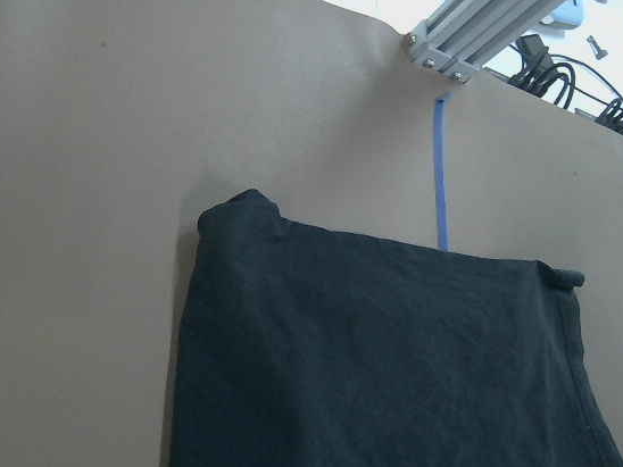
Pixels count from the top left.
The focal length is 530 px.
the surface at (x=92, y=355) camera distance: 28.3 cm.
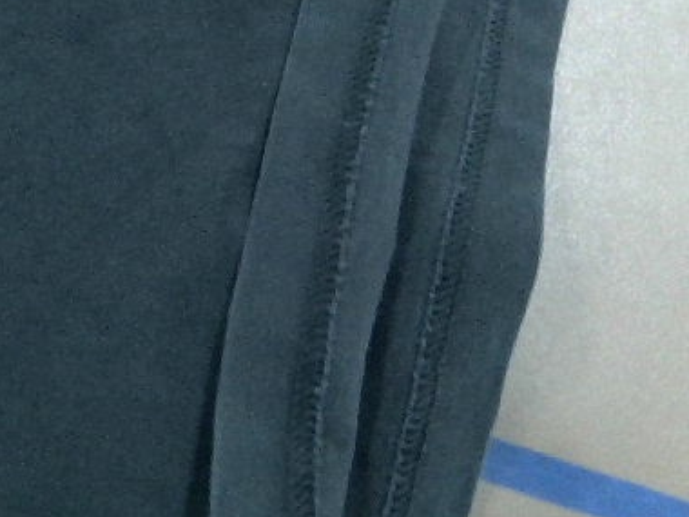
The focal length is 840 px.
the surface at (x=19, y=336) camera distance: 16.9 cm.
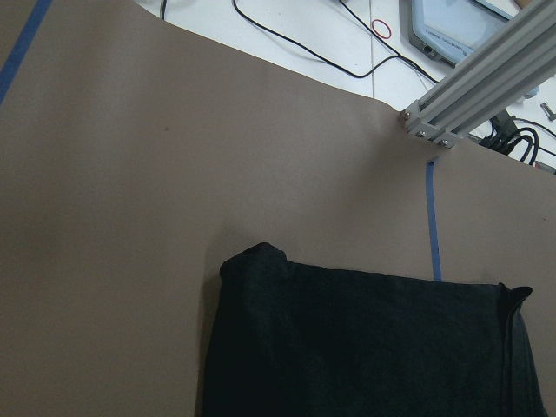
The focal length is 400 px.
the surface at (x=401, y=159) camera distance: 43.5 cm.
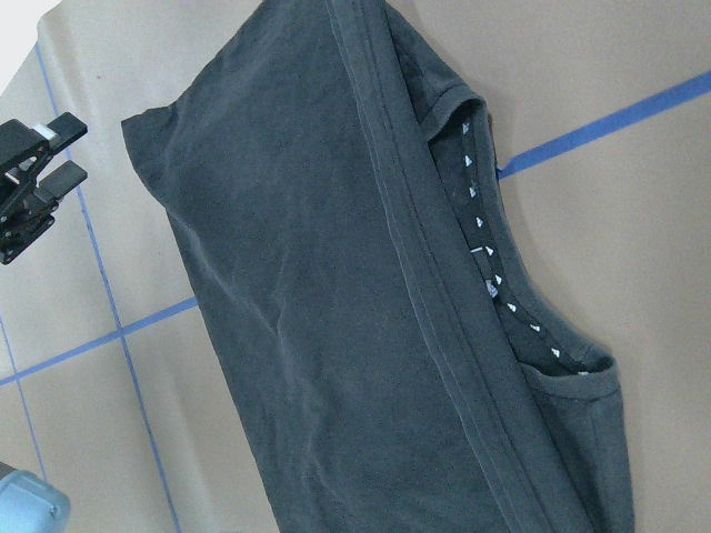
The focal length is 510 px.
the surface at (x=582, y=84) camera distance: 29.1 cm.
